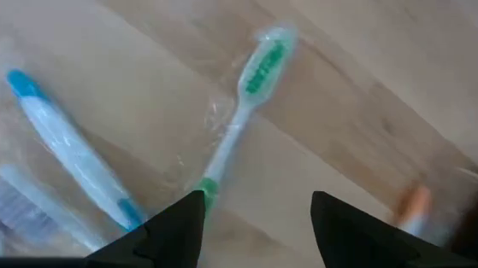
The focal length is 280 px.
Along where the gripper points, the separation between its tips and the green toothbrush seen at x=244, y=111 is 1.8 centimeters.
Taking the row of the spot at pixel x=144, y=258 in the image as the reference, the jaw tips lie above it.
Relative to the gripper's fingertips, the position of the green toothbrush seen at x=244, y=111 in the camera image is higher.
